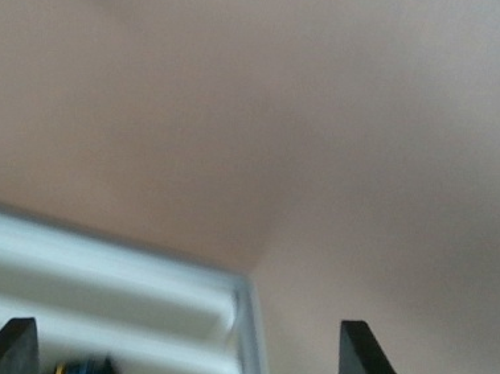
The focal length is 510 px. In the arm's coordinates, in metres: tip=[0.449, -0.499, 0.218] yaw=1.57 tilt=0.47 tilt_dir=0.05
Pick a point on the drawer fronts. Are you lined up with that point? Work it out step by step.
Drawer fronts: at (58, 288)
Going straight down, the gripper lands at: (195, 74)
Gap right in the picture ≈ -0.122 m
Gap up in the picture ≈ -0.178 m
Picture right, in the arm's axes = (cos(yaw), sin(yaw)) = (cos(1.57), sin(1.57)) = (0.001, 1.000)
Picture up, in the arm's axes = (-sin(yaw), cos(yaw)) = (-1.000, 0.001)
Move = gap right × picture right + gap up × picture up = -0.122 × (0.001, 1.000) + (-0.178) × (-1.000, 0.001) = (0.178, -0.122) m
Target = tip + move = (0.449, -0.499) + (0.178, -0.122) = (0.627, -0.621) m
Length of the move = √(0.178² + (-0.122)²) = 0.216 m
Lined up (within 0.02 m)? 0.216 ≥ 0.02, so no
